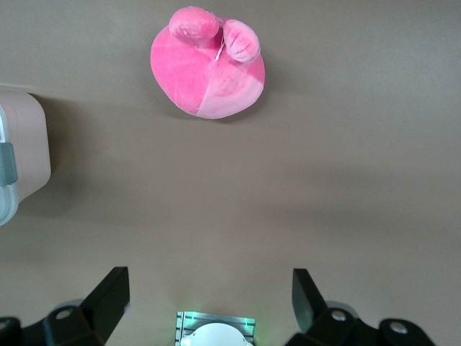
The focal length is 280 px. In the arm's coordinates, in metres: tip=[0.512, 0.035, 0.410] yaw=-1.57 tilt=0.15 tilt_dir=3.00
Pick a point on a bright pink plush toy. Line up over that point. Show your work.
Bright pink plush toy: pixel (207, 63)
Where the gripper would land: (229, 149)
Offset right in the picture ≈ -0.025 m
Offset up in the picture ≈ 0.146 m
Picture right, in the arm's axes = (cos(yaw), sin(yaw)) = (cos(-1.57), sin(-1.57)) = (0.001, -1.000)
Picture up, in the arm's axes = (-sin(yaw), cos(yaw)) = (1.000, 0.001)
Move = offset right × picture right + offset up × picture up = -0.025 × (0.001, -1.000) + 0.146 × (1.000, 0.001) = (0.146, 0.025) m
Target = tip + move = (0.512, 0.035) + (0.146, 0.025) = (0.658, 0.060) m
Distance to move = √(0.146² + 0.025²) = 0.148 m
Lined up already (within 0.02 m)? 0.148 ≥ 0.02, so no
